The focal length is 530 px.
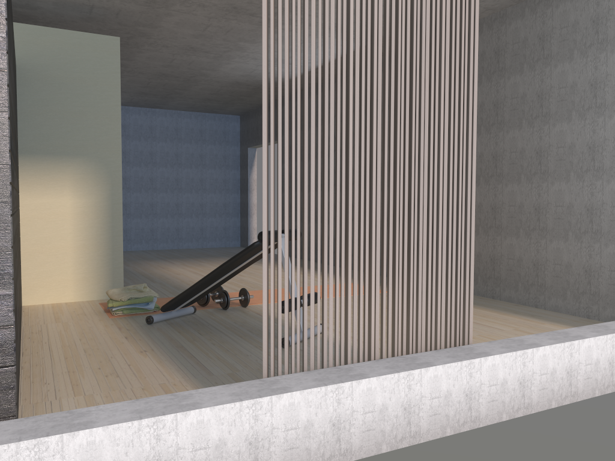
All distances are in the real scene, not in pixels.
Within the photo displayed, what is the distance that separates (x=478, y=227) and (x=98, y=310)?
145 inches

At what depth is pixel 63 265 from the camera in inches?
195

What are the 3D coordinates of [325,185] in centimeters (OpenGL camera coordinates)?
(7, 18, -216)

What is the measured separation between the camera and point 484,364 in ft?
7.68

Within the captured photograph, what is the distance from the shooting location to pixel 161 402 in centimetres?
180

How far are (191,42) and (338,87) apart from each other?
4464mm

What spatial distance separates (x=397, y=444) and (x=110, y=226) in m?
3.86

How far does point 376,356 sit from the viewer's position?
2325 millimetres

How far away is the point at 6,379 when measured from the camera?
2112mm

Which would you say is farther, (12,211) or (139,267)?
(139,267)

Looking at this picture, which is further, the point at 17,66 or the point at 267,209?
the point at 17,66

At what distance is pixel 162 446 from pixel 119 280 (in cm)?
377

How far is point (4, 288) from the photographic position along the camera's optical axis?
2.09 m

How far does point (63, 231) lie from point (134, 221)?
18.0ft

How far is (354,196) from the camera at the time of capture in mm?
2235

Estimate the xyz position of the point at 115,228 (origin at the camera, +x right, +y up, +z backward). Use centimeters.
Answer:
(-186, 1, -516)

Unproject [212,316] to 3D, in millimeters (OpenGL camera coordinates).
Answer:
(-777, -708, -4375)

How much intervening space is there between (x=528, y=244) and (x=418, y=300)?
2.85 m

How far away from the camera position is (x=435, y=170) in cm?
243

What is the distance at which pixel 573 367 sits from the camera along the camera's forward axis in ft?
8.62

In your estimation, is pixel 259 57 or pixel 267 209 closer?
pixel 267 209

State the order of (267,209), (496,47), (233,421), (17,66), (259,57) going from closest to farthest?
(233,421)
(267,209)
(17,66)
(496,47)
(259,57)

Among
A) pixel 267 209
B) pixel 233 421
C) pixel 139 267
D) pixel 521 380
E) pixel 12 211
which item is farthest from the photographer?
pixel 139 267
